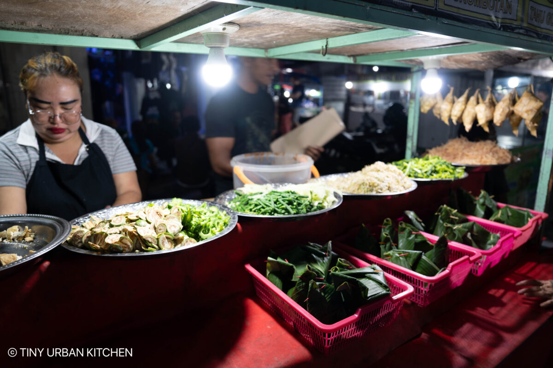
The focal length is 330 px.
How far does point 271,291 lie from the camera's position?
1807mm

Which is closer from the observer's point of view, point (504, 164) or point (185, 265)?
point (185, 265)

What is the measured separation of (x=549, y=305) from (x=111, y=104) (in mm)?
6974

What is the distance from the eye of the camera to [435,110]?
439cm

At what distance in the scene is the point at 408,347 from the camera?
1.86m

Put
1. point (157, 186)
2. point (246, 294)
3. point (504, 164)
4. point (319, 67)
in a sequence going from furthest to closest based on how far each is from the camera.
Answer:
point (319, 67)
point (157, 186)
point (504, 164)
point (246, 294)

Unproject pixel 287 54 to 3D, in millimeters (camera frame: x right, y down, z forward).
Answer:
(94, -1126, 2848)

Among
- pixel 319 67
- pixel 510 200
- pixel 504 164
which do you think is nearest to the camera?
pixel 504 164

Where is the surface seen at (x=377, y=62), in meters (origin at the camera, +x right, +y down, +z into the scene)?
(1.05, -1.27, 3.42)

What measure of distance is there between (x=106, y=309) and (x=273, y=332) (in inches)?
33.4

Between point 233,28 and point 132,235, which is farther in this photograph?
point 233,28

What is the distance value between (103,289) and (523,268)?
318 cm

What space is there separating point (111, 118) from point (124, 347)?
5738mm

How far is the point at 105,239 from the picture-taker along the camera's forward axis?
142cm

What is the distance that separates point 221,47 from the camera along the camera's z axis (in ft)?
6.12

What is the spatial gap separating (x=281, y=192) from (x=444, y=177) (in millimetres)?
1906

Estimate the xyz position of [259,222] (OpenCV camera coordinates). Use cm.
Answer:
(-11, 25, 211)

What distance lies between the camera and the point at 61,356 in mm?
1482

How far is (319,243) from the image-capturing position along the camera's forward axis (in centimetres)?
249

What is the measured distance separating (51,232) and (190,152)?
183 inches

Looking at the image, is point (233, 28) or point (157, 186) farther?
point (157, 186)

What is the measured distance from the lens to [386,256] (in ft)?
7.30

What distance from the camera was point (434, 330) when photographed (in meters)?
2.00
